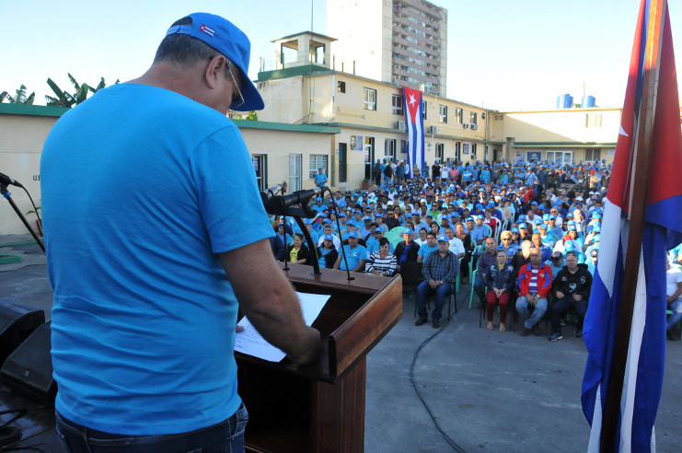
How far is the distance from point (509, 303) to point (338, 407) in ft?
18.6

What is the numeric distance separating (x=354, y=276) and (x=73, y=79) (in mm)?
18245

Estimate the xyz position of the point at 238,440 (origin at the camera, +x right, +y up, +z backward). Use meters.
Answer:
(-0.23, -0.49, -1.07)

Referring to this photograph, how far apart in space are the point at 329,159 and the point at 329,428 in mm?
20029

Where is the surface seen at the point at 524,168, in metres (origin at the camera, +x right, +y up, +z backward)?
(9.92, 3.16, -25.39)

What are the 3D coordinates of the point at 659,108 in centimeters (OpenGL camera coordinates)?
(143, 53, -210)

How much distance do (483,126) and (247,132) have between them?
77.6 ft

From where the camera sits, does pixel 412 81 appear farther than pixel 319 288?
Yes

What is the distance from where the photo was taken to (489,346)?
5.68m

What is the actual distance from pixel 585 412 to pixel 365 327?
1.56 meters

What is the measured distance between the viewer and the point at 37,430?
2311 mm

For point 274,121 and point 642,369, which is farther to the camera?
point 274,121

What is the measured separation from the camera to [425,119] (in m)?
27.8

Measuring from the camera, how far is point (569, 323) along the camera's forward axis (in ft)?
21.8

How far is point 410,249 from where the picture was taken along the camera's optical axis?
26.3 feet

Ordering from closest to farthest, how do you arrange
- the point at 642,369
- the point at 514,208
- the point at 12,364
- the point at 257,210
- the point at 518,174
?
the point at 257,210
the point at 642,369
the point at 12,364
the point at 514,208
the point at 518,174

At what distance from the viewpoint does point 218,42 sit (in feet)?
3.50

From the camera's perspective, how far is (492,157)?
3772 centimetres

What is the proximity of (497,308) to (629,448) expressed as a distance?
17.1 feet

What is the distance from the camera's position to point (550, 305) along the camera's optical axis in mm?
6367

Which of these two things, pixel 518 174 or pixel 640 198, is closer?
pixel 640 198

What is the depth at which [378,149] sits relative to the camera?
80.6ft

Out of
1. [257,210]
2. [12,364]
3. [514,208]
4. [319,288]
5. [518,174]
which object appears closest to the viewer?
[257,210]
